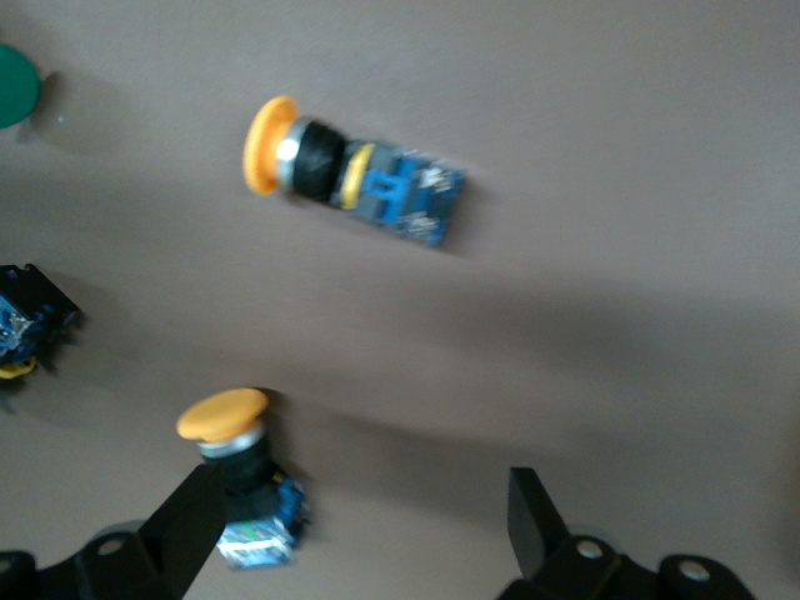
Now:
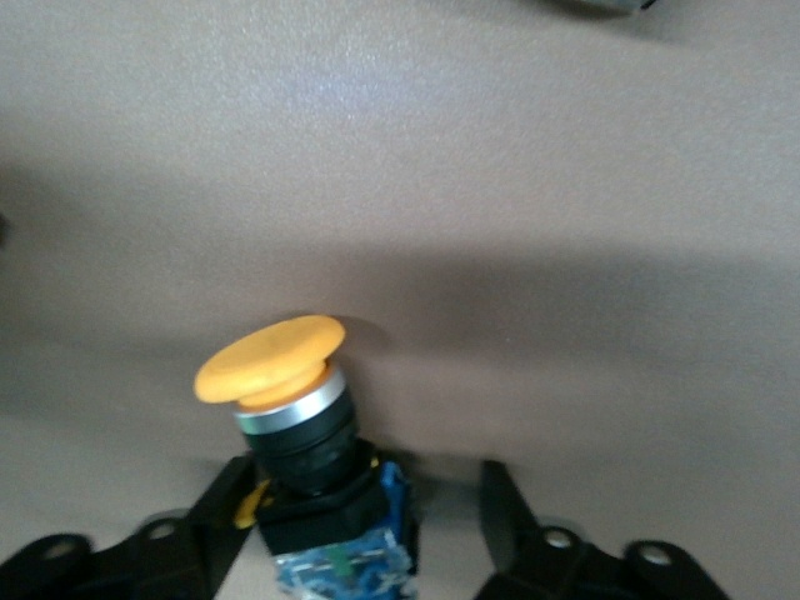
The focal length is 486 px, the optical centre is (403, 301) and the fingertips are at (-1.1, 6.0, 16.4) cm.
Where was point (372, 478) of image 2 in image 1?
[273, 487]
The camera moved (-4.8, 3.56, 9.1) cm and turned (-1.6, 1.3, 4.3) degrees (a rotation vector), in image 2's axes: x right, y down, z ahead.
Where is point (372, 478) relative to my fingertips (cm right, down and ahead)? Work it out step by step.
In image 1: (273, 487)
Lens distortion: small
With the camera's turn undone = (273, 487) rotated by (1.6, -1.3, -4.3) degrees = (276, 482)
Parallax in x = 276 - 372 = -96 px
Pixels from centre = 276 - 403 = -127 px
Depth = (focal length * move right - pixels from centre * move ahead) / parallax = (486 * (-4.8) - (-127) * 9.1) / (-96) = (-2332.8 - (-1155.7)) / (-96) = -1177.1 / (-96) = 12.3 cm
Right of the camera = (x - centre x) * depth / focal length = (372 - 403) * 12.3 / 486 = -0.8 cm
Down from the camera = (y - centre y) * depth / focal length = (478 - 301) * 12.3 / 486 = 4.5 cm
Offset = (right, down, depth) - fingertips = (-0.8, 4.5, 12.3) - (-1.1, 6.0, 16.4) = (0.3, -1.5, -4.1) cm
Between the fingers? no
